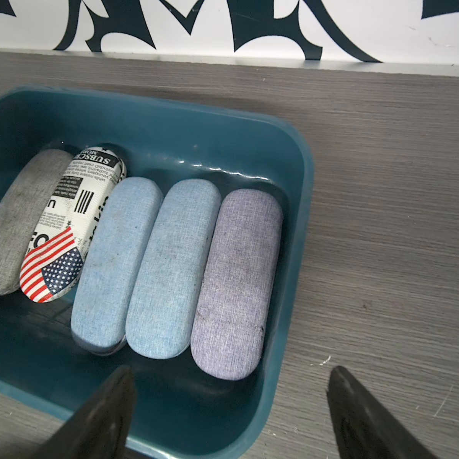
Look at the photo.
Q: in the gripper's own frame, how should the end effector translate to align with the dark teal storage box at x=295, y=167?
[1] 5.0cm to the left, 3.5cm down
[2] 5.0cm to the right, 3.5cm up
[3] 5.0cm to the left, 3.5cm up
[4] 5.0cm to the right, 3.5cm down
2
find the forward offset of the dark teal storage box at x=295, y=167 from the fingertips along the tool axis
[1] 16.1cm
[2] 9.4cm
1
